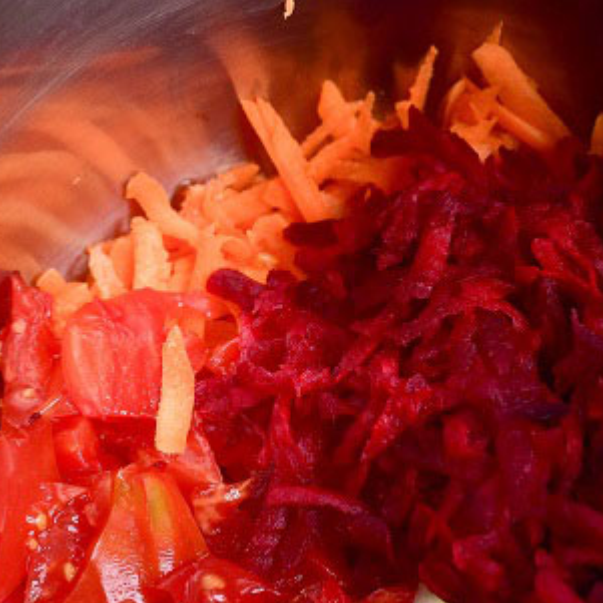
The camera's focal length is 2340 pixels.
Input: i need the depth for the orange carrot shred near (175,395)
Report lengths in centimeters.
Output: About 38.9 cm
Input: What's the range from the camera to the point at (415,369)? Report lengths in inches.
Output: About 15.3 in
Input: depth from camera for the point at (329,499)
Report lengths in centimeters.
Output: About 37.8 cm
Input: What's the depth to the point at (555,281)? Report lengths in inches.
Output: About 15.6 in
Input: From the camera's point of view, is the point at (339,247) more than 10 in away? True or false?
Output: True
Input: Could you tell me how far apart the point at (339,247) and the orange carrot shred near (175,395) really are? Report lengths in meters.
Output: About 0.044 m
